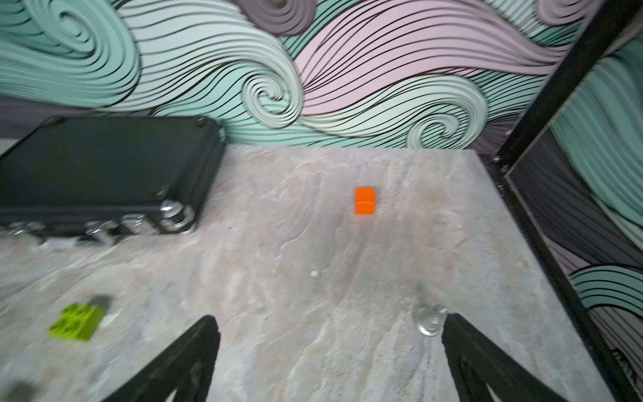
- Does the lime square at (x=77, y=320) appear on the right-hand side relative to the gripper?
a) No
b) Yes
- a) No
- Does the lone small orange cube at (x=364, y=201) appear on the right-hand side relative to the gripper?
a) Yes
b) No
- a) Yes
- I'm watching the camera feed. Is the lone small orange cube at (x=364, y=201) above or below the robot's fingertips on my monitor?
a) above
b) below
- a) above
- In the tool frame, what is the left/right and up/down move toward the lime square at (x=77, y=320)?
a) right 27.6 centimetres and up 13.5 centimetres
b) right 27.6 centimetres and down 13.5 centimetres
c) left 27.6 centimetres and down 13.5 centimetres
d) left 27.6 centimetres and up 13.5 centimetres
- c) left 27.6 centimetres and down 13.5 centimetres
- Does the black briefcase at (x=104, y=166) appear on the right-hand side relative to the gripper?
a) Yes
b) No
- b) No
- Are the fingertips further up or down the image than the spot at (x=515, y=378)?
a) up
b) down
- a) up
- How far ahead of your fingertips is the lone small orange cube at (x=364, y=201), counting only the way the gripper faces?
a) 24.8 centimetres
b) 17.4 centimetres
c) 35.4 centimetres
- a) 24.8 centimetres
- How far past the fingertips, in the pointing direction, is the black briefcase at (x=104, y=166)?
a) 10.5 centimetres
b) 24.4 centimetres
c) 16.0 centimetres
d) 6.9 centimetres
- b) 24.4 centimetres
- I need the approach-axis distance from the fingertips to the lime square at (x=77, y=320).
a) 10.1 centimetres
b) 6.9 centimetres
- a) 10.1 centimetres
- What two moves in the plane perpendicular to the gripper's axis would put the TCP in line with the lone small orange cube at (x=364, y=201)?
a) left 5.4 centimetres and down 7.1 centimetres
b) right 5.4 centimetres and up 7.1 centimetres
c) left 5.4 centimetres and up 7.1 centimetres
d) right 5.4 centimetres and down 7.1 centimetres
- d) right 5.4 centimetres and down 7.1 centimetres
